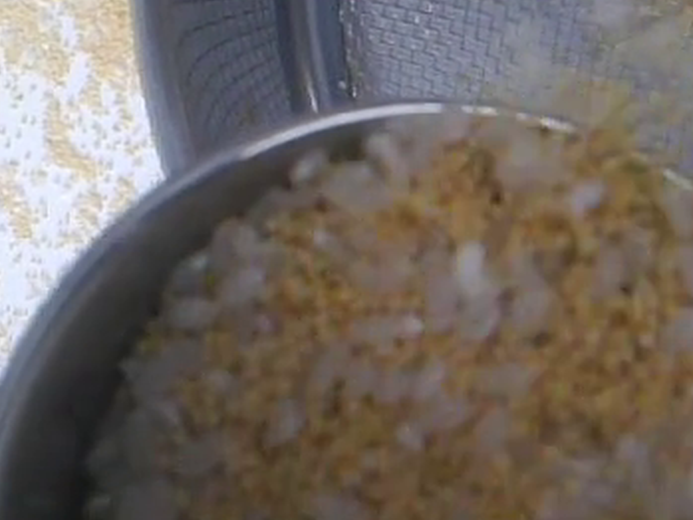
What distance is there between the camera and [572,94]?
0.177m

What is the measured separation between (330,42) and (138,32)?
0.044 meters

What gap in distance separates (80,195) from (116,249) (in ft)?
0.668

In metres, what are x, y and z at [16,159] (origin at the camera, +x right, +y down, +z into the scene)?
(-0.096, -0.030, 0.291)

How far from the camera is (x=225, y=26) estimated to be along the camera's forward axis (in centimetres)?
18.4

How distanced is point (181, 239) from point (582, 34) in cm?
10.9

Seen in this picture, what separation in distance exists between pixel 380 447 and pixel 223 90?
11.9 cm

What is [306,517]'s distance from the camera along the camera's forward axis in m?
0.080

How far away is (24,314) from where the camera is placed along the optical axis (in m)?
0.312

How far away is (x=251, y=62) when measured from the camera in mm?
190

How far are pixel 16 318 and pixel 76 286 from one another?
0.812 feet

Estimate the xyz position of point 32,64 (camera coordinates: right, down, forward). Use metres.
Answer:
(-0.088, -0.055, 0.274)

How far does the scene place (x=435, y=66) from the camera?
0.628 feet

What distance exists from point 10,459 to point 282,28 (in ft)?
0.440

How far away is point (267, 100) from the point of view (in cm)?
19.3

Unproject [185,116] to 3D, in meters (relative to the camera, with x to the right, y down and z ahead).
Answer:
(-0.030, -0.026, 0.179)

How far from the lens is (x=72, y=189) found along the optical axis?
0.920ft

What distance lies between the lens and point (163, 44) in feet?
0.570
